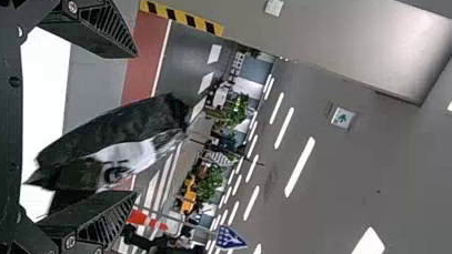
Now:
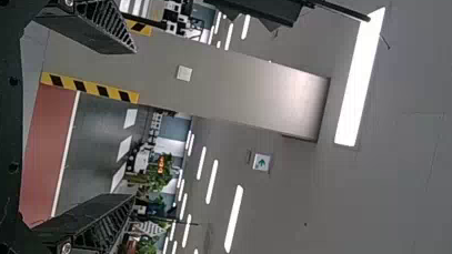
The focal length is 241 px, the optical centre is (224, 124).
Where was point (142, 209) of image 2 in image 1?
[215, 140]
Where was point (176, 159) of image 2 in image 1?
[252, 100]
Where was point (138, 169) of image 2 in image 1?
[216, 104]
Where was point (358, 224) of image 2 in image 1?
[450, 209]
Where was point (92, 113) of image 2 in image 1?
[181, 45]
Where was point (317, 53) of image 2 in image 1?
out of view
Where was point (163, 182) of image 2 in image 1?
[237, 120]
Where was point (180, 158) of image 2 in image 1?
[256, 100]
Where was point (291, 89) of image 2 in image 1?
[405, 35]
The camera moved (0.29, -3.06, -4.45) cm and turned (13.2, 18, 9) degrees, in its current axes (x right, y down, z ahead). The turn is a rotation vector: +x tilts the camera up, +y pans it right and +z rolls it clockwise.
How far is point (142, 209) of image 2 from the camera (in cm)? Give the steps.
Same point in image 1: (215, 140)
Lens distortion: small
With the camera's turn undone = (215, 140) rotated by (-13.2, -18, -9) degrees = (141, 209)
Disparity in x = 141 - 142 = -1 px, too small to triangulate
Estimated depth ~ 992.0 cm
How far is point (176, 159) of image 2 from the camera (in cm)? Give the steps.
Same point in image 1: (252, 100)
Lens distortion: small
With the camera's turn undone = (252, 100) rotated by (-13.2, -18, -9) degrees = (176, 158)
Disparity in y = 158 - 159 = -1 px, too small to triangulate
Estimated depth ~ 1036.5 cm
